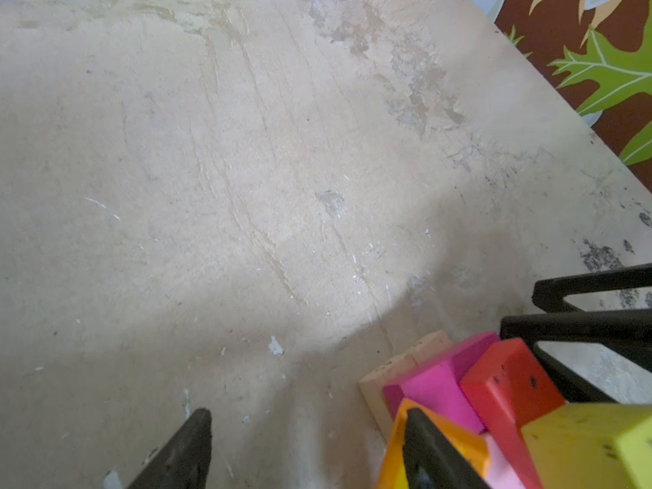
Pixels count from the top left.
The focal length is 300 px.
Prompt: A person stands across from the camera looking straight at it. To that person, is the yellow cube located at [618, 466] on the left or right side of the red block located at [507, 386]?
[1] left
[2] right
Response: [1]

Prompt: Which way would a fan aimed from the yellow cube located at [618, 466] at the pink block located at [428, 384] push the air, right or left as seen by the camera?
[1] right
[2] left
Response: [2]

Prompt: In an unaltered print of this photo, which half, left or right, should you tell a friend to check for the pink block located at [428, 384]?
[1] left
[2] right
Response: [2]

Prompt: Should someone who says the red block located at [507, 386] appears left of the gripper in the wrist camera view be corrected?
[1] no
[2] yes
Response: [2]

